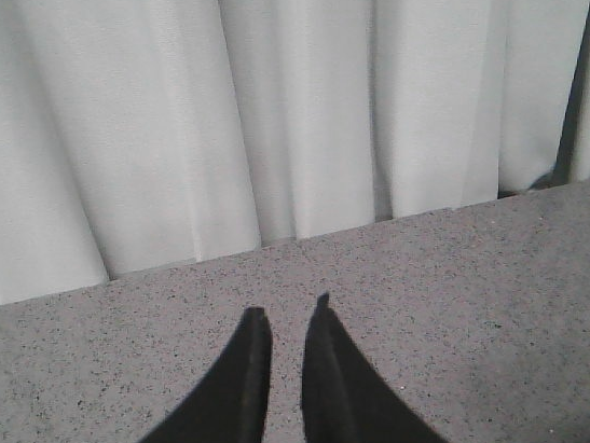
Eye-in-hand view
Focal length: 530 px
Distance of point (430, 58) from the lens? Roughly is fine. Answer: 49 centimetres.
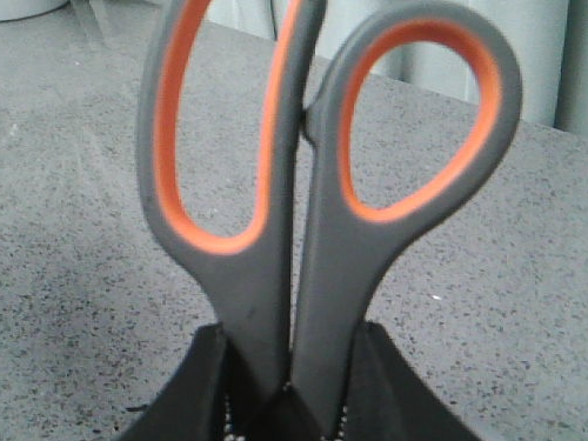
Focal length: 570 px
Distance of point (499, 278) from the lens? Roughly is fine. Answer: 31 centimetres.
